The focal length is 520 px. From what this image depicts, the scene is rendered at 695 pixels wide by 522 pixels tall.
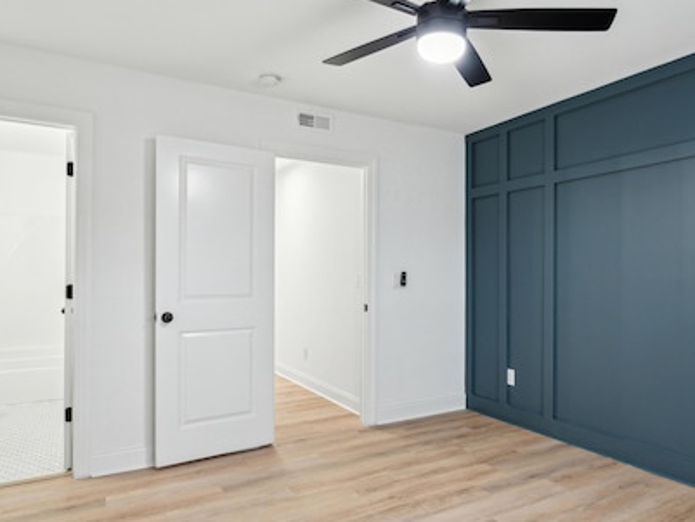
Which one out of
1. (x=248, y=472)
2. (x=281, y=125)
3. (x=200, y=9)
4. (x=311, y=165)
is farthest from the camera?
(x=311, y=165)

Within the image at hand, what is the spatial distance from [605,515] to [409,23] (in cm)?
261

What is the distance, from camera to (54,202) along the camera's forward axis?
565 centimetres

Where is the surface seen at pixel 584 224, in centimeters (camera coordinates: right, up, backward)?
(163, 25, -343)

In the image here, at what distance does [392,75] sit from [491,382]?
2.54 metres

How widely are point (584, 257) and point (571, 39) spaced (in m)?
1.45

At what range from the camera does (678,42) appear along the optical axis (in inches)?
104

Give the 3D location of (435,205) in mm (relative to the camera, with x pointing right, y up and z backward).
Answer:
(767, 467, -4411)

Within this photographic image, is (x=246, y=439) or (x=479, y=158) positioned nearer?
(x=246, y=439)

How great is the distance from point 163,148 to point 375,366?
2144 mm

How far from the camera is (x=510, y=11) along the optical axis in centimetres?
189

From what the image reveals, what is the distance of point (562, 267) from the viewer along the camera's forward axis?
3.60 metres

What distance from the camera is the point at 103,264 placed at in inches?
130

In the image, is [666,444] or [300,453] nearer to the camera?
[666,444]

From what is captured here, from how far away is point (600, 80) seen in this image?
3.21 m

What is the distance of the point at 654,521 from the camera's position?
2.31m

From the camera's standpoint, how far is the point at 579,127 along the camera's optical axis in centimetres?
349

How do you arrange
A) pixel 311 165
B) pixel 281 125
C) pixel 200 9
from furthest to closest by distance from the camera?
pixel 311 165 > pixel 281 125 > pixel 200 9

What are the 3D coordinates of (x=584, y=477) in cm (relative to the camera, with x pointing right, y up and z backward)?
(139, -127, -286)

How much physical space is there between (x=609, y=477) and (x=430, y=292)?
1.98 metres

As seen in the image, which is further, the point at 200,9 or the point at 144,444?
the point at 144,444

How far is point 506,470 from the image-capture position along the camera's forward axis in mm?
3016

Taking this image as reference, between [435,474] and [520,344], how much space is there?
1398 mm
